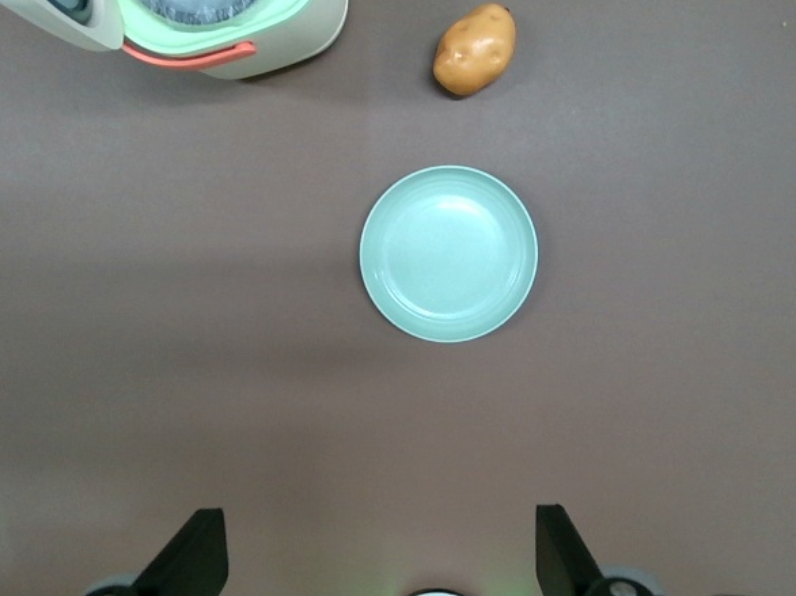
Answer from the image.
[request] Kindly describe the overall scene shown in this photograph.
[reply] The photograph looks down on a plain grey-brown surface with an empty, round, light turquoise plate near the centre. A shiny yellow-brown potato lies above the plate, and part of an open white appliance with a mint-green rim and a red-orange handle appears at the upper left. Two dark gripper fingers extend into view from the bottom edge.
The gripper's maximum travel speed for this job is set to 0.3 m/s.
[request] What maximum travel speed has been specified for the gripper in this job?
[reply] 0.3 m/s
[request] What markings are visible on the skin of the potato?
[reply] Small dark spots
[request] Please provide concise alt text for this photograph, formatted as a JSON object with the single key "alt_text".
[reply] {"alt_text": "Overhead view of a grey-brown surface with a round turquoise plate, a potato and part of an open white appliance, with dark gripper fingers at the lower edge."}
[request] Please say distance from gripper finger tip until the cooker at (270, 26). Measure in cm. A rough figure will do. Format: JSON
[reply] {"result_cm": 42}
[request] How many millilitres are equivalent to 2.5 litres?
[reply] 2,500 millilitres
